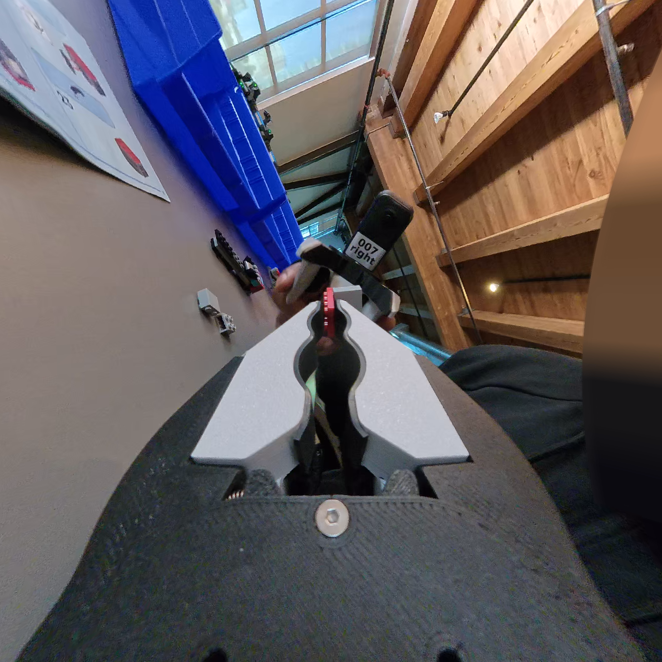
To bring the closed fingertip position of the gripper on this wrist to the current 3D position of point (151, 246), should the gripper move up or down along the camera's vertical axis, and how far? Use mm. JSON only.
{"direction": "up", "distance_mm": 41}

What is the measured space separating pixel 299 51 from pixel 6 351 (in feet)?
15.471

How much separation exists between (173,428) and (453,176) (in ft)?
16.228

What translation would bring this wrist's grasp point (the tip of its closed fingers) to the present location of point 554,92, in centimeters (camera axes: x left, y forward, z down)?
(-195.4, 227.9, -207.4)

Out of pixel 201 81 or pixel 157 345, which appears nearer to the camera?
pixel 157 345

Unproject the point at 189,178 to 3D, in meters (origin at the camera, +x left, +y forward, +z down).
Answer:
(0.174, 0.342, -0.188)

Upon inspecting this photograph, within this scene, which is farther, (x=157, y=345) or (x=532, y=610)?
(x=157, y=345)

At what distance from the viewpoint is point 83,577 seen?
4.7 centimetres

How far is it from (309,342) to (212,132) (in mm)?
341

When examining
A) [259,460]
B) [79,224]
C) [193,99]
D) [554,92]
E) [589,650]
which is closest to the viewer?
[589,650]

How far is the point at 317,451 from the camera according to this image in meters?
0.332

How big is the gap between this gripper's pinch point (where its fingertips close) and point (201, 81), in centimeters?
60.0

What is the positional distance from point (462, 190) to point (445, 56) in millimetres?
1560

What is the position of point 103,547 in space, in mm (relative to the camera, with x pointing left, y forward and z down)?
(41, 50, 39)

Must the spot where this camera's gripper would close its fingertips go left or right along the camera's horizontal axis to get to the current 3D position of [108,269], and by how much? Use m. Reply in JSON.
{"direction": "left", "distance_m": 0.112}

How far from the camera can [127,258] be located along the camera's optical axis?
158 millimetres

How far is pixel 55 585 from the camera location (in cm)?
7.2

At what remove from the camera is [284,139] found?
15.394ft

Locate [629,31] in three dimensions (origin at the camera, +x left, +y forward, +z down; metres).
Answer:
(-1.973, 1.839, -1.985)

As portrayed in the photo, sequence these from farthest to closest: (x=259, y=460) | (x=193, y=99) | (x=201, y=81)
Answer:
(x=201, y=81) → (x=193, y=99) → (x=259, y=460)

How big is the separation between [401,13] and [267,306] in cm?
473.2

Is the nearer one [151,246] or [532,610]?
[532,610]

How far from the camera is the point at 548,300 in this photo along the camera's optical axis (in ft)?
11.290

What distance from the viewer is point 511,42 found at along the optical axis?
2608 millimetres

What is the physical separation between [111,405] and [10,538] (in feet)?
0.155

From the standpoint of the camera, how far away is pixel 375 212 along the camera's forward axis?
299mm

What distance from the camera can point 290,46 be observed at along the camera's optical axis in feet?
10.666
